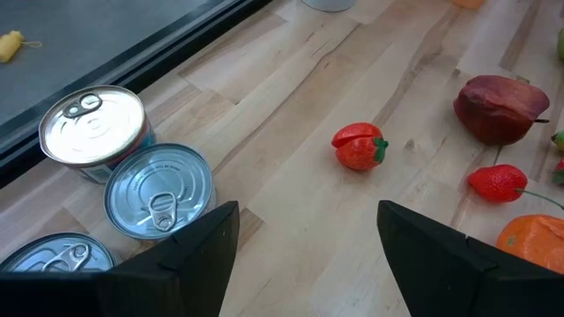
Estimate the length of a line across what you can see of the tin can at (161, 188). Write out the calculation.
Real size ≈ 8.4 cm
Edges: (109, 219), (205, 162)
Size in pixels = √((205 − 109)² + (219 − 162)²) = 112 px
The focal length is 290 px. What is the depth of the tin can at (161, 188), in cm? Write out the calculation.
Distance = focal length × real size ÷ size in pixels = 290 × 8.4 ÷ 112 = 21.8 cm
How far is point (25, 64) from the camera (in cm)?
142.5
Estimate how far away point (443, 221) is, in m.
0.265
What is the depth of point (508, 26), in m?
0.427
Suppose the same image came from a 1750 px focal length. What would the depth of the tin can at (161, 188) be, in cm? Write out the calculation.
Distance = focal length × real size ÷ size in pixels = 1750 × 8.4 ÷ 112 = 131.2 cm
